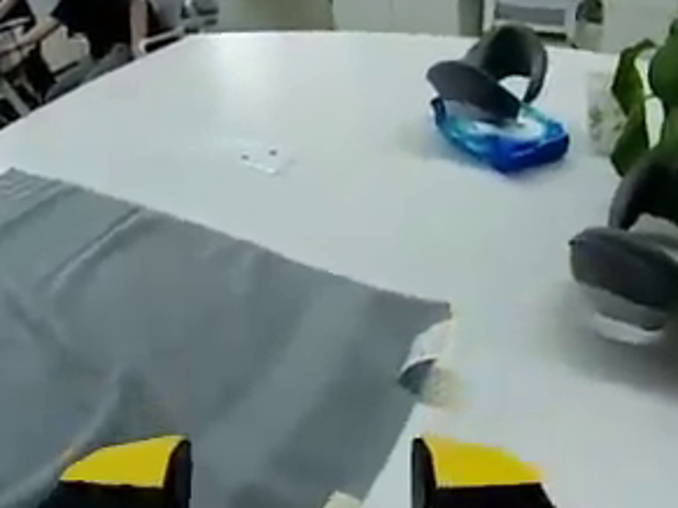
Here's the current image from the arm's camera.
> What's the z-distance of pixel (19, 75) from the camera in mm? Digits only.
2105
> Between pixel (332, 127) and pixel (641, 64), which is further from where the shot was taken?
pixel (332, 127)
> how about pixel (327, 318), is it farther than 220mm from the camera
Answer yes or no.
yes
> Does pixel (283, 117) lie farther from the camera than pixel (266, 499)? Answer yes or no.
yes
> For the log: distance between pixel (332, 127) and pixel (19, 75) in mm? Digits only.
2374
